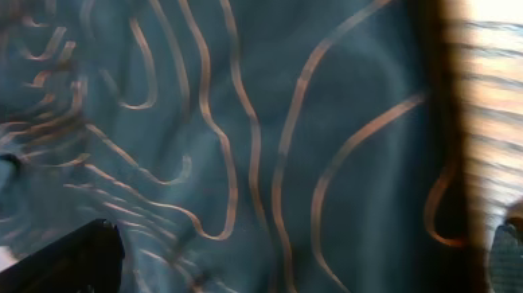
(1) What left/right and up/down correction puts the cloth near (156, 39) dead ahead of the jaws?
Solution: 51 millimeters to the left, 23 millimeters up
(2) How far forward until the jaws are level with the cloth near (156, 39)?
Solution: About 69 millimeters
